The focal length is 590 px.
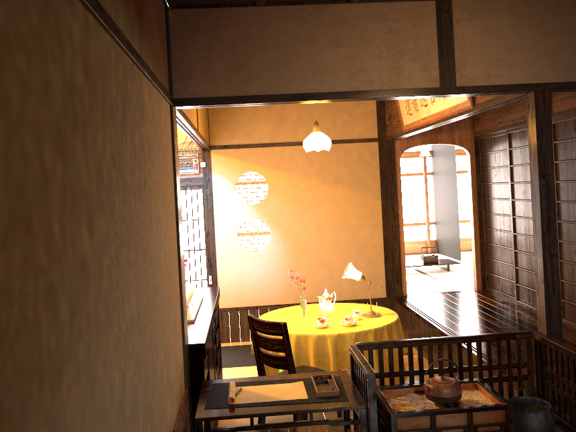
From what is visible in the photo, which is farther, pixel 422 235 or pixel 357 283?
pixel 422 235

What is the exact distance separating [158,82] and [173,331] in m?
1.30

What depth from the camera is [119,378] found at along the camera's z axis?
184 cm

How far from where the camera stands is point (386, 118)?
753cm

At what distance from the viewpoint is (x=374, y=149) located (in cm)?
759

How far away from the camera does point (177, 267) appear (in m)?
3.46

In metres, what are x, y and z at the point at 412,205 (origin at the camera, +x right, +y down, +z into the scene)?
(3.39, -0.30, 16.24)

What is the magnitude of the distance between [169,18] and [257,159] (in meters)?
3.99

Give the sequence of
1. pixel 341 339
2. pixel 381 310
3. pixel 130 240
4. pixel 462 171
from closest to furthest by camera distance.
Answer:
pixel 130 240 → pixel 341 339 → pixel 381 310 → pixel 462 171

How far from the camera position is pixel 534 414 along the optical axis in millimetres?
3299

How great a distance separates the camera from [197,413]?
10.2 feet

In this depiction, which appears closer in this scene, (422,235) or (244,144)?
(244,144)

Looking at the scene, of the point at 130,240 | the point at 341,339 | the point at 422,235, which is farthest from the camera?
the point at 422,235

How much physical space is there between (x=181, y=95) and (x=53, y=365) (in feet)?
8.40

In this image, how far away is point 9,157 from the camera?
1042mm

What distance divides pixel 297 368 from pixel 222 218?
123 inches

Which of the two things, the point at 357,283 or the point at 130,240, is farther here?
the point at 357,283

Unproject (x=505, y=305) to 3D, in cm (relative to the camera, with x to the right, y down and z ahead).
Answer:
(249, 102, 688)

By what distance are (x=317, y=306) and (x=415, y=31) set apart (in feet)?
10.6

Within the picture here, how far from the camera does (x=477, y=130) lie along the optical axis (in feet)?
24.8

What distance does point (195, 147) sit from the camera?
7.43 metres

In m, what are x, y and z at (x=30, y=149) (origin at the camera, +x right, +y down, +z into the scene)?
(-0.50, -0.13, 1.15)

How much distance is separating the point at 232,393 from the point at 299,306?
2894mm
